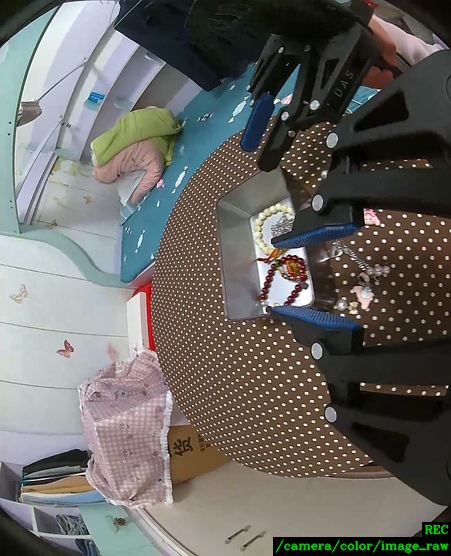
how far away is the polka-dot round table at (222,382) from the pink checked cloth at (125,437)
27.2 in.
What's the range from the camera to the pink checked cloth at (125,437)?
23.7 in.
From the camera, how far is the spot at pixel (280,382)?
8.8 in.
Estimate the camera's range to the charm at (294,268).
8.8 in.
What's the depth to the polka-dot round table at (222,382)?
11.4 in.
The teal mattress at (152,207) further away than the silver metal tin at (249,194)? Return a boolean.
True
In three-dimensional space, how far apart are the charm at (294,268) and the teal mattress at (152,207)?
49.3 in.
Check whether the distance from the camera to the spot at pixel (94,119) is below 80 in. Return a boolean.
True
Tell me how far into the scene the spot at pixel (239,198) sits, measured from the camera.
9.4 in.
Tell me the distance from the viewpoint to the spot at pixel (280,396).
8.6 in.
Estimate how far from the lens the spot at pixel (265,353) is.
9.6 in.
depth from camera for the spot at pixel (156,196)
49.5 in.
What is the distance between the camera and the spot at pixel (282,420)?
8.2 in.
